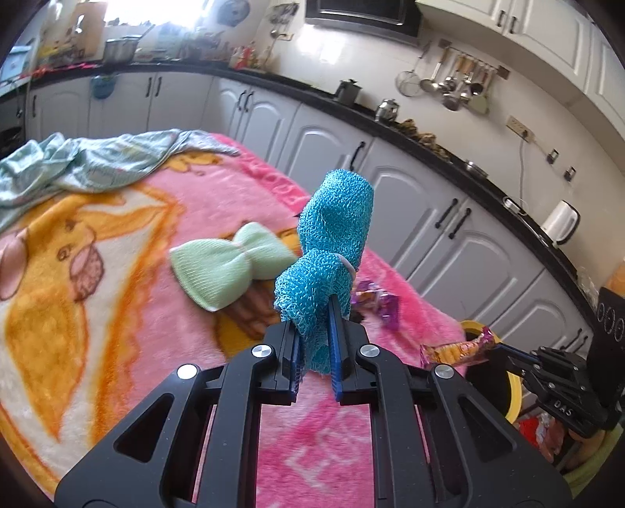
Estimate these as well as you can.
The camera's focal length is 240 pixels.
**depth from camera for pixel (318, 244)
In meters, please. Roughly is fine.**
0.15

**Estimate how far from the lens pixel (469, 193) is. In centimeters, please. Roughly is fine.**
65

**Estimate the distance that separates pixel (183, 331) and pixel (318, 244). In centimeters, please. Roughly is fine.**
15

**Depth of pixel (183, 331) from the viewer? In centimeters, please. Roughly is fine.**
19

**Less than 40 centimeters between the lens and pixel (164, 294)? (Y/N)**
Y

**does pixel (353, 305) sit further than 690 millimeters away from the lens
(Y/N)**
N

